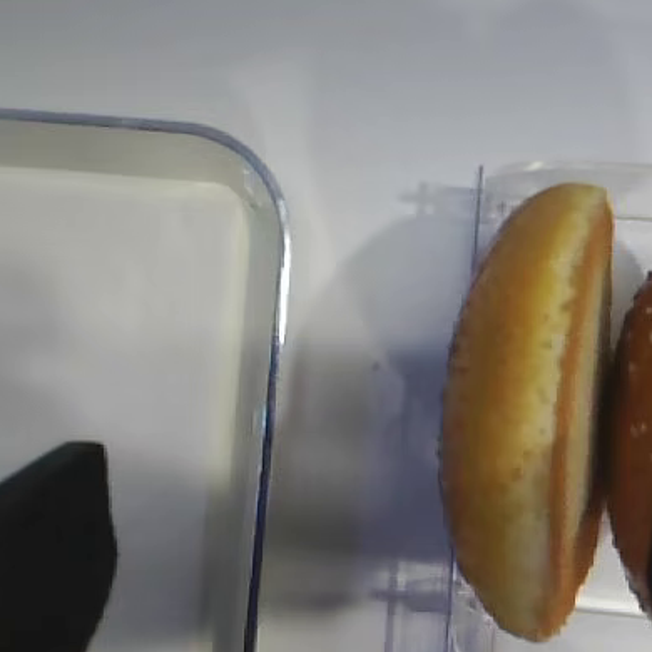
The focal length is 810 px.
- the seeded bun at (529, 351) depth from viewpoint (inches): 5.5
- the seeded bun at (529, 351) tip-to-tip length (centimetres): 8.4
